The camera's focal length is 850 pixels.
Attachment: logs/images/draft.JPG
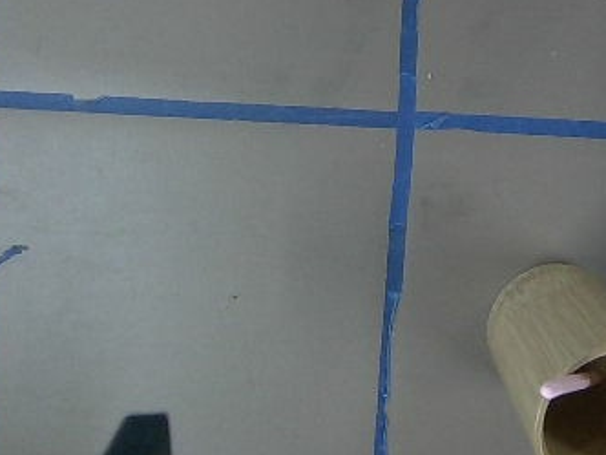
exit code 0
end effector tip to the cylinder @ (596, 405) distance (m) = 0.353
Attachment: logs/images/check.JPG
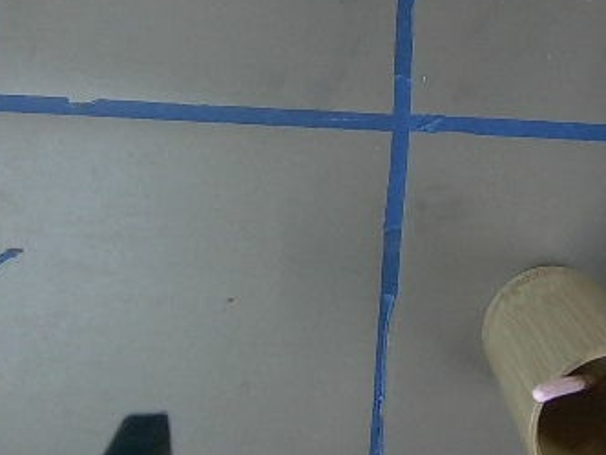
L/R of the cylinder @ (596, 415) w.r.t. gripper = right
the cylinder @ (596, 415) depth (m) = 0.469
